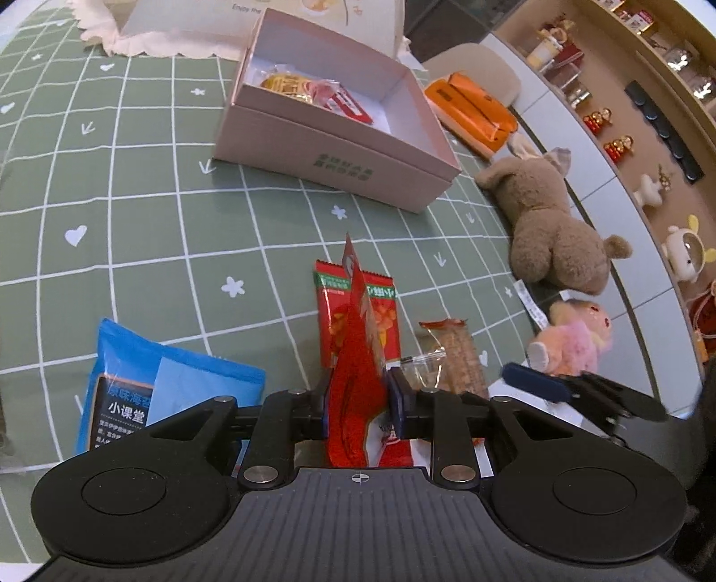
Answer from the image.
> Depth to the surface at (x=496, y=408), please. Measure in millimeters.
88 millimeters
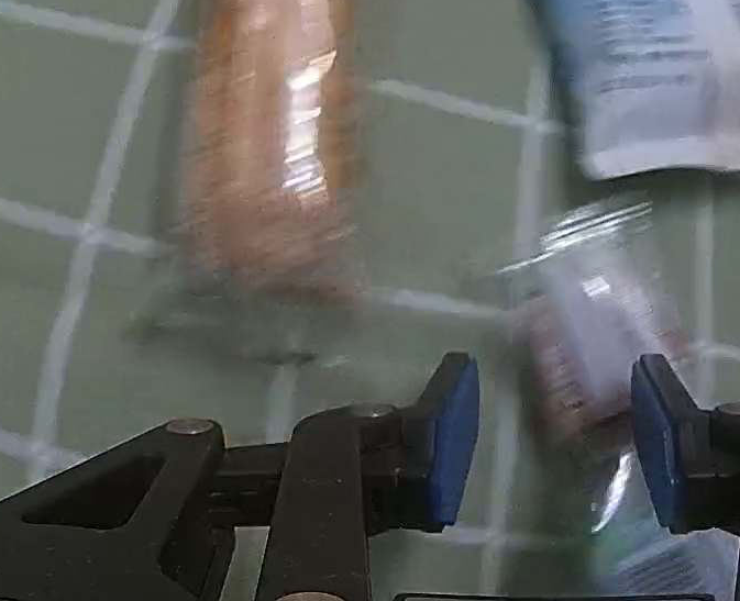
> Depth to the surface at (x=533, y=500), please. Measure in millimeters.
179 millimeters
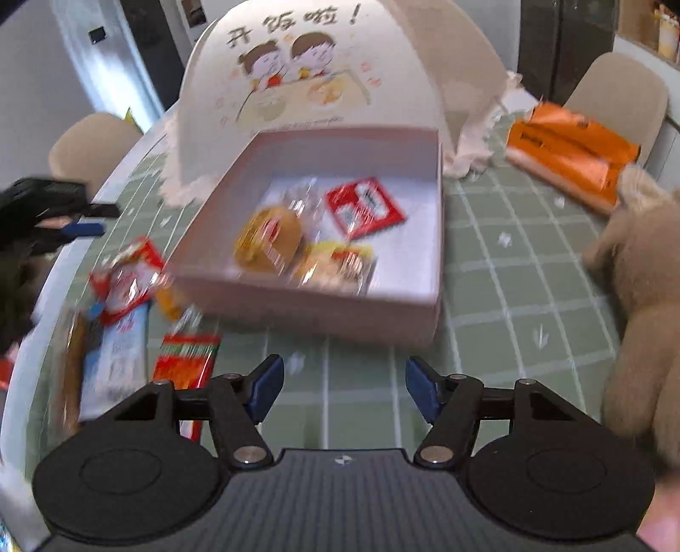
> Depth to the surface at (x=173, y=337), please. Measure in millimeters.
263 millimeters
